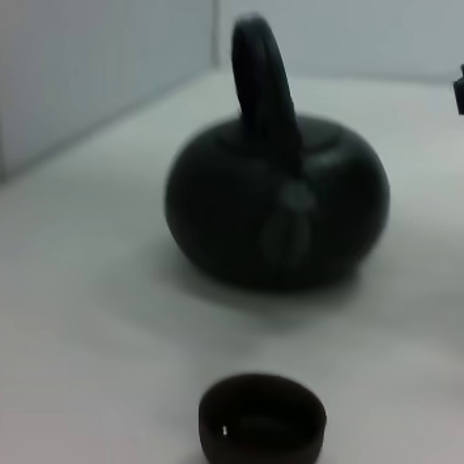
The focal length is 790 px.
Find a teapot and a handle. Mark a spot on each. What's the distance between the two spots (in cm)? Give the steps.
Teapot: pixel (277, 194), depth ≈ 41.0 cm
Handle: pixel (269, 119), depth ≈ 41.0 cm
Offset across the image ≈ 3.9 cm
Depth offset = 41.0 - 41.0 = 0.0 cm
Straight-line distance = √(offset across the image² + depth offset²) = √(3.9² + 0.0²) = 3.9 cm
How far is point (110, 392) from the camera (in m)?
0.38
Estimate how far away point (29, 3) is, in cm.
63.0
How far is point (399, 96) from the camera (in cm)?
82.2
